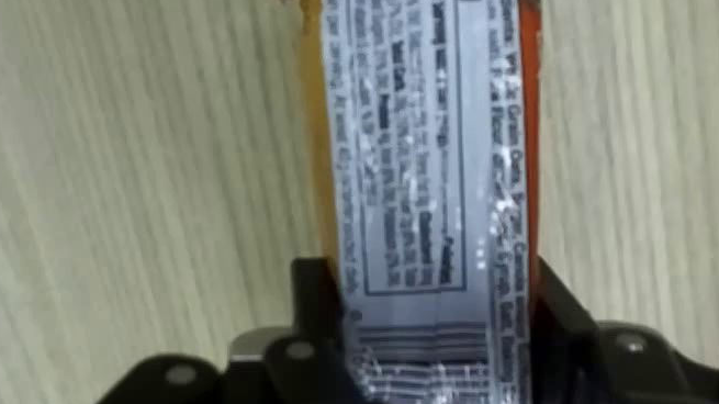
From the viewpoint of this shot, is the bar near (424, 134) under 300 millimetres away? Yes
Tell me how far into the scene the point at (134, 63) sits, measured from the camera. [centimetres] It's 19.5 centimetres away.
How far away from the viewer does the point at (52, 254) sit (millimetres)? 207 millimetres.
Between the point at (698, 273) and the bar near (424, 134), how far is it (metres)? My estimate is 0.120 metres.
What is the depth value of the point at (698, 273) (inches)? The depth is 8.9 inches.
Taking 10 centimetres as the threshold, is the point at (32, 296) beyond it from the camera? Yes
